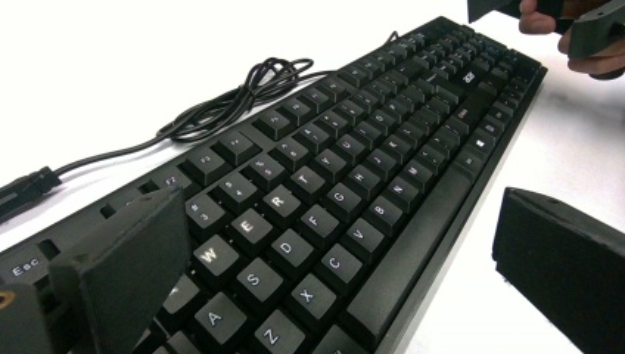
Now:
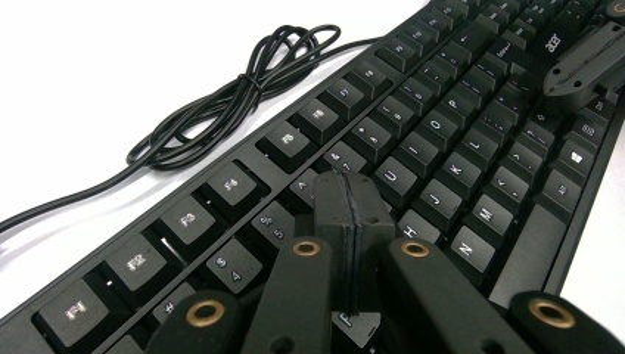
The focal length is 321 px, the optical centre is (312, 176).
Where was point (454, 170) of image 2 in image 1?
[392, 145]
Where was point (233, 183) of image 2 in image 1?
[237, 142]
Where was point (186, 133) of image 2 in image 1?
[197, 121]
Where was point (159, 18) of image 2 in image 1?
[178, 50]
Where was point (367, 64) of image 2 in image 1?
[332, 80]
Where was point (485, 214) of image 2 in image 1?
[412, 171]
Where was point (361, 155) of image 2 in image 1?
[326, 132]
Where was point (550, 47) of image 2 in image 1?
[466, 79]
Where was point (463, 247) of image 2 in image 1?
[397, 188]
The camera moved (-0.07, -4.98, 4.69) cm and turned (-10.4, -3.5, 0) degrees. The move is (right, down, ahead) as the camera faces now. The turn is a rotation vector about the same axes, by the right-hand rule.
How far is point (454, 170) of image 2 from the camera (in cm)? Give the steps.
Same point in image 1: (392, 145)
Lens distortion: small
Without the rotation = (392, 145) rotated by (10.4, 3.5, 0) degrees = (416, 83)
Shift in y = 83 - 170 = -87 px
Pixels from centre = 83 - 176 = -93 px
Depth = (focal length × move down - pixels from centre × move ahead) / shift = (321 × (-4.98) - (-93) × 4.69) / (-87) = (-1598.58 - (-436.17)) / (-87) = -1162.41 / (-87) = 13.4 cm
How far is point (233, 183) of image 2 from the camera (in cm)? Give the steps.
Same point in image 1: (237, 142)
Lens distortion: small
Without the rotation = (237, 142) rotated by (10.4, 3.5, 0) degrees = (255, 82)
Shift in y = 82 - 183 = -101 px
Pixels from centre = 82 - 176 = -94 px
Depth = (focal length × move down - pixels from centre × move ahead) / shift = (321 × (-4.98) - (-94) × 4.69) / (-101) = (-1598.58 - (-440.86)) / (-101) = -1157.72 / (-101) = 11.5 cm
